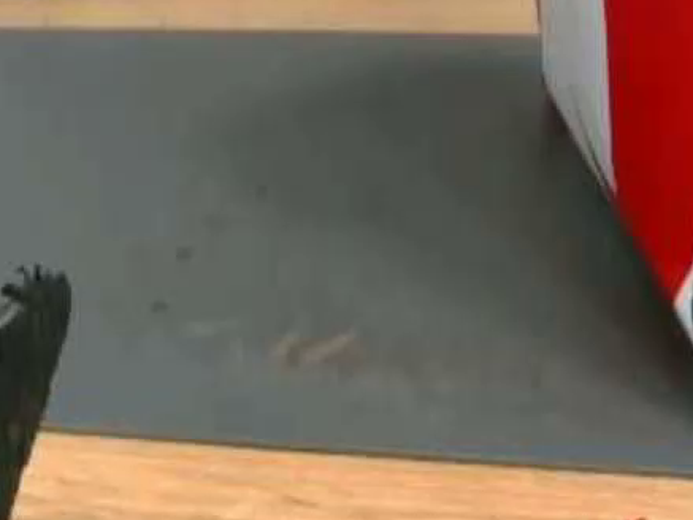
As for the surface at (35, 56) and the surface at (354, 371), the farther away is the surface at (35, 56).
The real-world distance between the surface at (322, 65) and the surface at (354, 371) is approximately 0.269 meters.
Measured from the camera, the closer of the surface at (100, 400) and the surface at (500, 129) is the surface at (100, 400).
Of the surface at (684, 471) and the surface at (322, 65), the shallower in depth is the surface at (684, 471).
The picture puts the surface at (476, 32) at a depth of 0.567 meters.
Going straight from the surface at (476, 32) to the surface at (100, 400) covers 0.388 meters.
